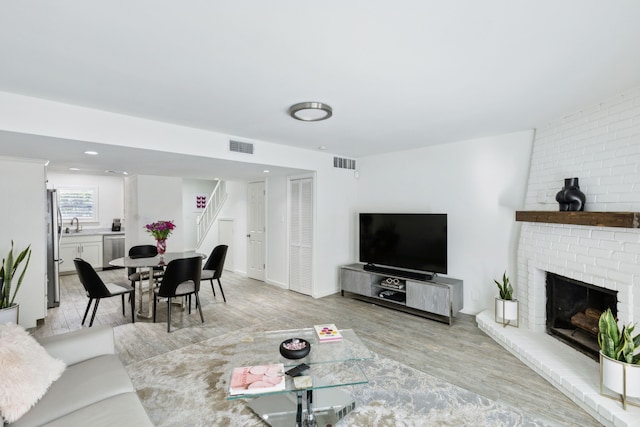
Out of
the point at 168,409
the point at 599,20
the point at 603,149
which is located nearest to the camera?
the point at 599,20

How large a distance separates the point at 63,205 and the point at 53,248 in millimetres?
3326

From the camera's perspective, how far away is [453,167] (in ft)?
14.0

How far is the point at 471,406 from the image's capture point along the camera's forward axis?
2.25m

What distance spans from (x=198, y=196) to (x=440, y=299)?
7631mm

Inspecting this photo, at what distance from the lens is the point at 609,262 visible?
248 centimetres

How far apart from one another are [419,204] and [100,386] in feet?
13.5

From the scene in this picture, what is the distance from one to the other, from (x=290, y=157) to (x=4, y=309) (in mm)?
3542

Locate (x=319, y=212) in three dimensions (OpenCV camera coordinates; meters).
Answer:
(-0.01, -0.02, 5.07)

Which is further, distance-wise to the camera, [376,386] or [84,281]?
[84,281]

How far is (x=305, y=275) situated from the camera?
525 cm

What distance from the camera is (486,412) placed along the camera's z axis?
2188 millimetres

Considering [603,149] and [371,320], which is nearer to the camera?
[603,149]

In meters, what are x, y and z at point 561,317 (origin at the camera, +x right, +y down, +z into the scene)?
(2.43, 1.05, 3.12)

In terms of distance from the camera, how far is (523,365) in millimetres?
2840

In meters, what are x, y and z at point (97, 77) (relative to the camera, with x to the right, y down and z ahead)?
(-1.54, -0.94, 2.15)

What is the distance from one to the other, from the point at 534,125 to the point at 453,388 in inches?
113

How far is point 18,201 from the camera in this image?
370cm

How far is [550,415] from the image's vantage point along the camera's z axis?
2.16 metres

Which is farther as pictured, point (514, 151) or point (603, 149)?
point (514, 151)

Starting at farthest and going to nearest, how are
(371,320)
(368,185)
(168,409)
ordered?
(368,185) → (371,320) → (168,409)

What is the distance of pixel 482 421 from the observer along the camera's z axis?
2098 millimetres

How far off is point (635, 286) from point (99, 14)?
3750mm
